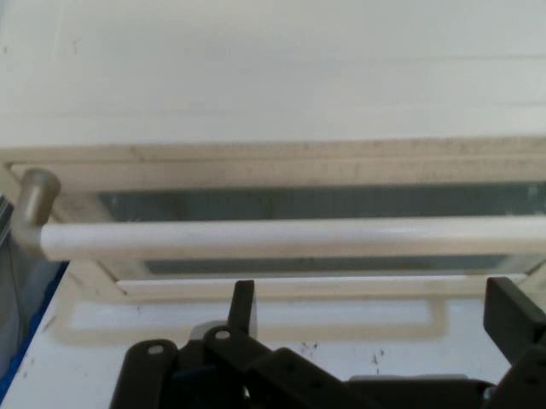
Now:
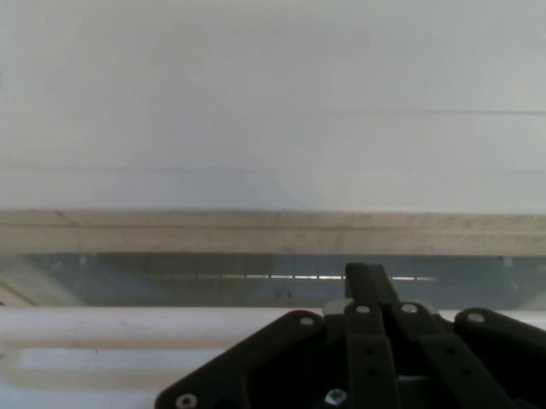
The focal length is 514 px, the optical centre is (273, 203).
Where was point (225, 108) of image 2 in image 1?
[259, 64]
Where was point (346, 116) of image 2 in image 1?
[360, 66]
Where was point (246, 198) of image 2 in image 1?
[280, 133]
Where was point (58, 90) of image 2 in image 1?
[123, 55]
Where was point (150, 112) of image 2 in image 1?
[198, 69]
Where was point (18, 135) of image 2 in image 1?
[94, 90]
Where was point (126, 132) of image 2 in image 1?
[180, 85]
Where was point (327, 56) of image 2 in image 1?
[342, 20]
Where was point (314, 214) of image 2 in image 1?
[336, 143]
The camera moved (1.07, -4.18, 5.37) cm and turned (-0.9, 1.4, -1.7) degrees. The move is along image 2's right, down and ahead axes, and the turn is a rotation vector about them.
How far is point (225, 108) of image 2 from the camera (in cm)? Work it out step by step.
Same point in image 1: (259, 64)
Lens distortion: small
Corrected for the turn = (259, 64) rotated by (0.9, -1.4, 1.7) degrees = (251, 55)
Parallax in y = 55 − 108 = -53 px
Pixels from centre = 55 − 203 = -148 px
Depth = (focal length × move down − pixels from centre × move ahead) / parallax = (514 × (-4.18) − (-148) × 5.37) / (-53) = (-2148.52 − (-794.76)) / (-53) = -1353.76 / (-53) = 25.5 cm
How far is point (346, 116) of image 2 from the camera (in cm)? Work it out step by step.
Same point in image 1: (360, 66)
Lens distortion: small
Corrected for the turn = (360, 66) rotated by (0.9, -1.4, 1.7) degrees = (352, 60)
Parallax in y = 60 − 116 = -56 px
Pixels from centre = 60 − 203 = -143 px
Depth = (focal length × move down − pixels from centre × move ahead) / parallax = (514 × (-4.18) − (-143) × 5.37) / (-56) = (-2148.52 − (-767.91)) / (-56) = -1380.61 / (-56) = 24.7 cm
